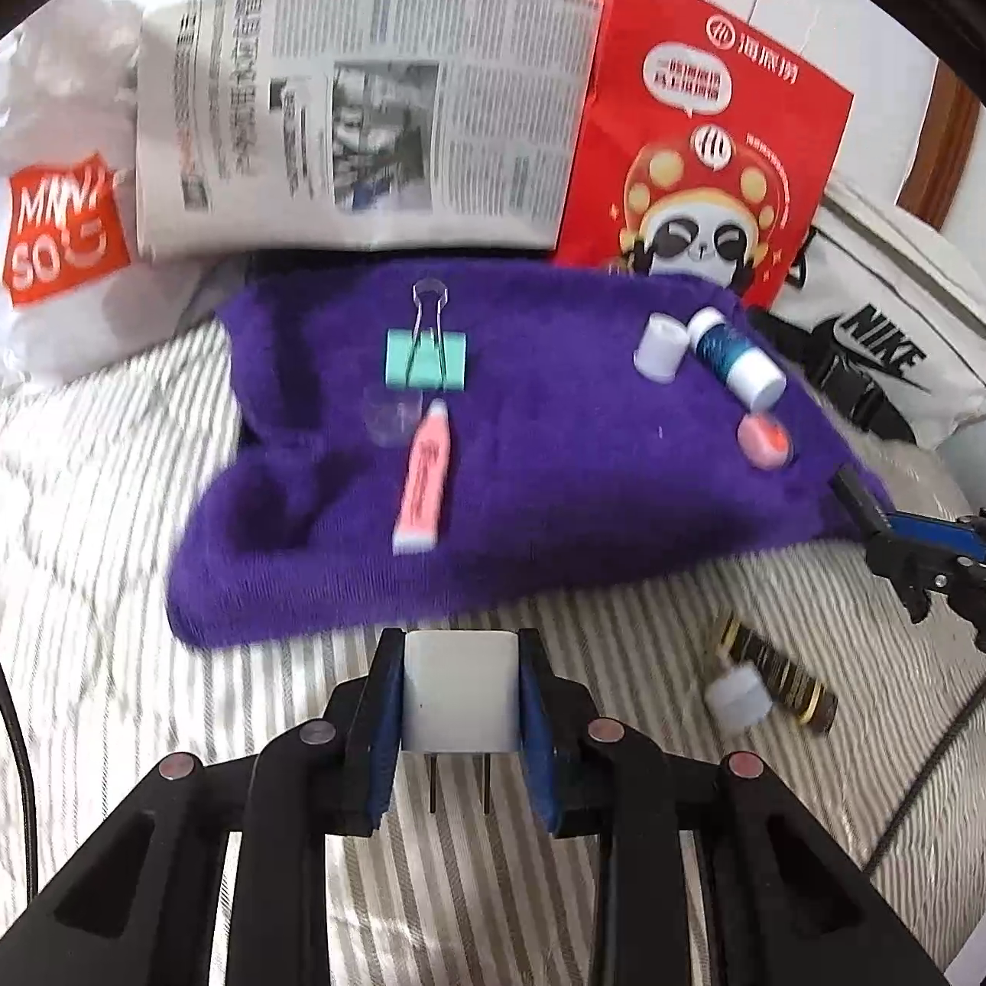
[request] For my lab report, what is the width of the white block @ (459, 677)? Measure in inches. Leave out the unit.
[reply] 1.0
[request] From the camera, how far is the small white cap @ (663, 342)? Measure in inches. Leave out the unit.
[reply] 9.9
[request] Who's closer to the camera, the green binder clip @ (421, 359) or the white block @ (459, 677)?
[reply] white block
